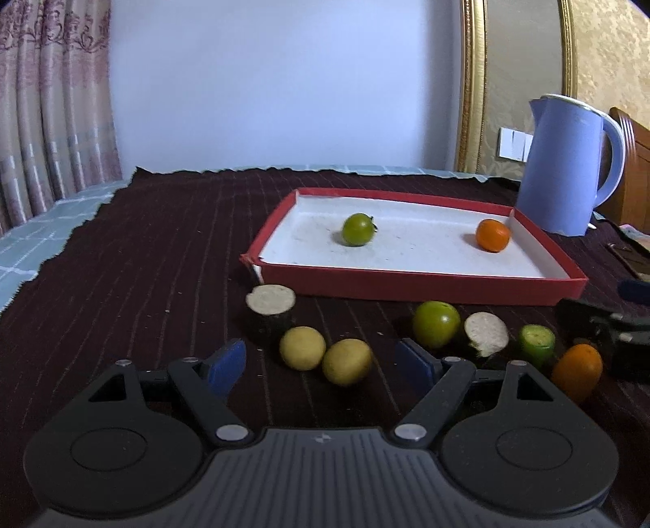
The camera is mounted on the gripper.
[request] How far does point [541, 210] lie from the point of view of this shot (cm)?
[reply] Close to 39.4 cm.
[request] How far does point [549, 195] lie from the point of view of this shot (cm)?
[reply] Close to 37.4 cm.
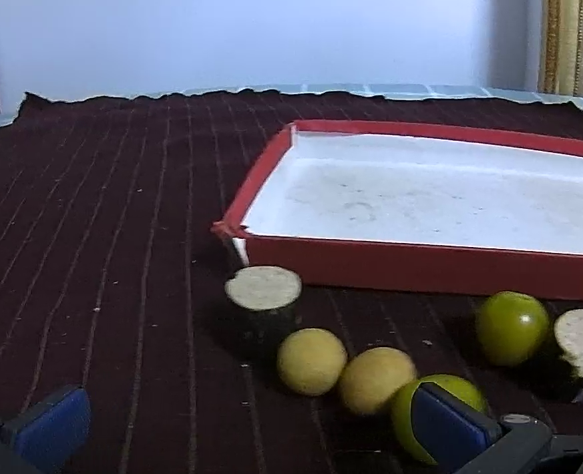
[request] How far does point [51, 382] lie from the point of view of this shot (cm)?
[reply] Close to 20.0 cm.
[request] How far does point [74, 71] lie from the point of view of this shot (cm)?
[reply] Close to 100.0 cm.
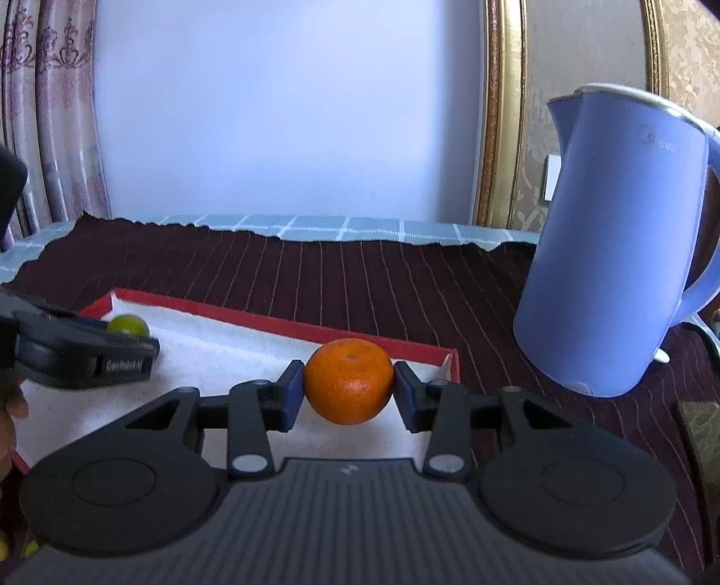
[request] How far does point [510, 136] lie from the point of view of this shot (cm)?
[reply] Close to 50.5 cm.
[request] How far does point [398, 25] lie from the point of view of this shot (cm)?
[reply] Close to 53.8 cm.
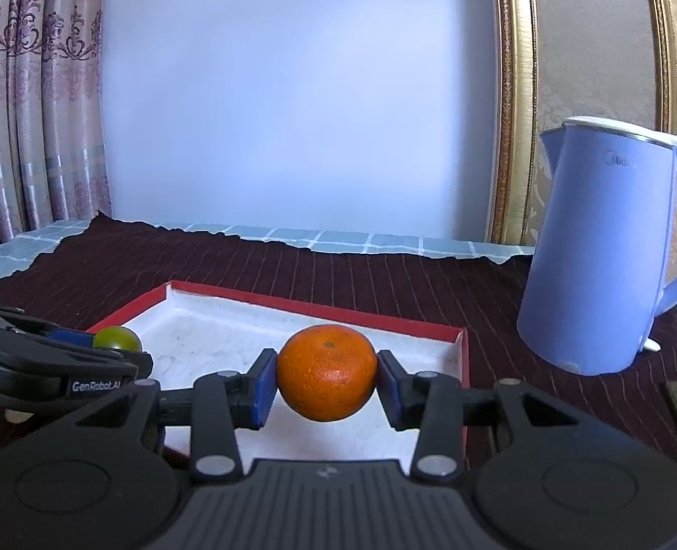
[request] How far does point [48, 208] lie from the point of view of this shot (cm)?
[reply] Close to 87.9 cm.
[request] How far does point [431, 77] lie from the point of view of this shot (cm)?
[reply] Close to 71.9 cm.
